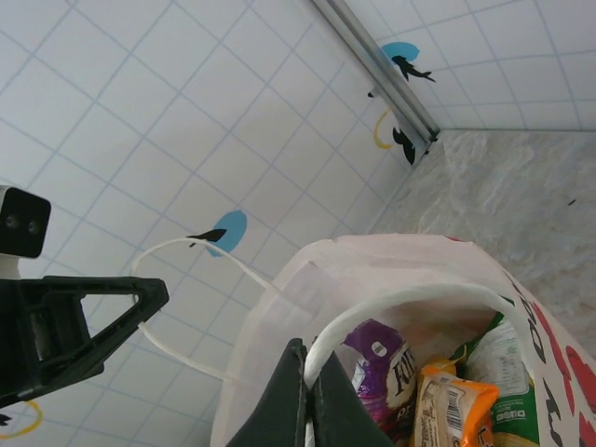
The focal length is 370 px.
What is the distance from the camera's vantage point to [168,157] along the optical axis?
0.518 meters

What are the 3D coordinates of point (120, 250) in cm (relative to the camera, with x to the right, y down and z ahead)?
(-25.9, 3.9, 51.9)

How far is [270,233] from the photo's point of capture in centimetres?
62.0

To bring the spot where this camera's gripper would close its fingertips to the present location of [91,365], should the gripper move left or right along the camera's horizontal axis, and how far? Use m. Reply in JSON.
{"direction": "left", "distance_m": 0.128}

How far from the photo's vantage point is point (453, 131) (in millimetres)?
633

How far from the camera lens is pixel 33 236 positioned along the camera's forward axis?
0.788 ft

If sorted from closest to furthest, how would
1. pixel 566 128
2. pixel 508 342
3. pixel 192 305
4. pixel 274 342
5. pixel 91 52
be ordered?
1. pixel 508 342
2. pixel 274 342
3. pixel 91 52
4. pixel 566 128
5. pixel 192 305

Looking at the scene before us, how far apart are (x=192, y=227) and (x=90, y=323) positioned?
19.8 cm

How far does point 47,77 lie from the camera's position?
0.434 meters

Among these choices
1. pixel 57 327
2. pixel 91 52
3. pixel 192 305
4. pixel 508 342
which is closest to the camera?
pixel 57 327

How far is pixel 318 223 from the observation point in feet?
2.162

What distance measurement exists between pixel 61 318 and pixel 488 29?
52.0 centimetres

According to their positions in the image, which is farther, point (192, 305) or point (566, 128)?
point (192, 305)

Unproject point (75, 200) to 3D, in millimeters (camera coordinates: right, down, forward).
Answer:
(-299, -31, 479)

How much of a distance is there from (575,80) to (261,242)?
1.570 feet

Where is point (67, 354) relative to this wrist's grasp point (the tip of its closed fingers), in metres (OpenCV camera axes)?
(-0.135, 0.039, 0.109)

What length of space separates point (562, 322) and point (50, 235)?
0.608 metres

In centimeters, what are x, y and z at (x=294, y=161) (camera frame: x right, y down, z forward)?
(-1.1, -10.4, 60.8)

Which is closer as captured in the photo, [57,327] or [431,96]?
[57,327]

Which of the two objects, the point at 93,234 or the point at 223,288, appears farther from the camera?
the point at 223,288

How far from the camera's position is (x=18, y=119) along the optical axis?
17.00 inches

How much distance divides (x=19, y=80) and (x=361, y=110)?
491mm

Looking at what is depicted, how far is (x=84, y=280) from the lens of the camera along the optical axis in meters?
0.219

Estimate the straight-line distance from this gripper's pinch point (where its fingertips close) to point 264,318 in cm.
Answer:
19.6

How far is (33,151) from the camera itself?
0.446 meters

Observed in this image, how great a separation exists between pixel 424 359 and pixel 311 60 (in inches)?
19.11

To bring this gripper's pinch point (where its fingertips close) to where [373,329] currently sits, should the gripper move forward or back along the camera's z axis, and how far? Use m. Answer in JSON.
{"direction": "forward", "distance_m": 0.152}
